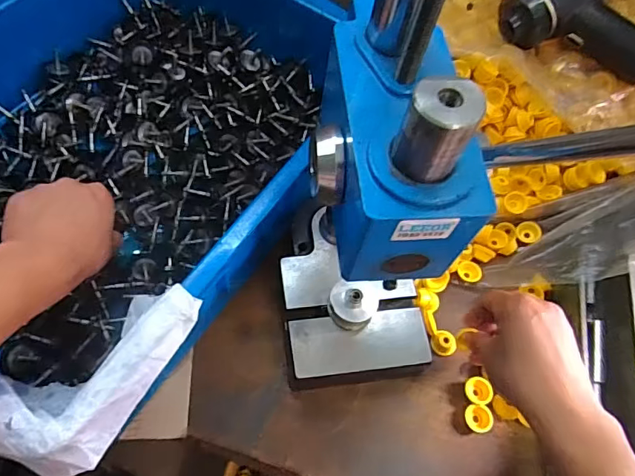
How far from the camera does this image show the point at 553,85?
1.675 feet

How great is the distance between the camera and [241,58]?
0.577 metres

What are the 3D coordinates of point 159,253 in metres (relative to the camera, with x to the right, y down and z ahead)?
(-0.156, 0.016, 0.474)

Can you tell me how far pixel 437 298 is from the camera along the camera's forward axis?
19.67 inches

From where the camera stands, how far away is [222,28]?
23.22 inches

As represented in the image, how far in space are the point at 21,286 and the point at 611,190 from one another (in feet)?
1.801

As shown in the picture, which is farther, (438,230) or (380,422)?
(380,422)

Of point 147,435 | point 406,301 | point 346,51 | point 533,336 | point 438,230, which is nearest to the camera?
point 438,230

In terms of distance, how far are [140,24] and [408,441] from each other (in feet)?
1.837

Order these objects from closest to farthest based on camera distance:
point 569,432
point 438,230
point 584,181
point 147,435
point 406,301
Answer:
1. point 438,230
2. point 569,432
3. point 147,435
4. point 406,301
5. point 584,181

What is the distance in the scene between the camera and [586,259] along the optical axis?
0.492 meters

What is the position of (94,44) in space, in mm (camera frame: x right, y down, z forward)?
(-264, -230, 566)

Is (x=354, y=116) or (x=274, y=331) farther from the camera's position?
(x=274, y=331)

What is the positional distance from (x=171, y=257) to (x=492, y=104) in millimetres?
377

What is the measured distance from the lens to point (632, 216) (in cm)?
49.8

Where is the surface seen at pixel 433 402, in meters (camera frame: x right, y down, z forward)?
(0.110, 0.156, 0.464)

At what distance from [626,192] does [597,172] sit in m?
0.034

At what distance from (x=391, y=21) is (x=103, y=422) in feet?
0.991

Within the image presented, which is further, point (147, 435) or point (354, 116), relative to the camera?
point (147, 435)

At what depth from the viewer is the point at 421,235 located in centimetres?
24.2

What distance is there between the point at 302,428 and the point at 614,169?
42.0 cm

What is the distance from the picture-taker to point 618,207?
50.9 cm

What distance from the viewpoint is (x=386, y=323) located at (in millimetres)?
435
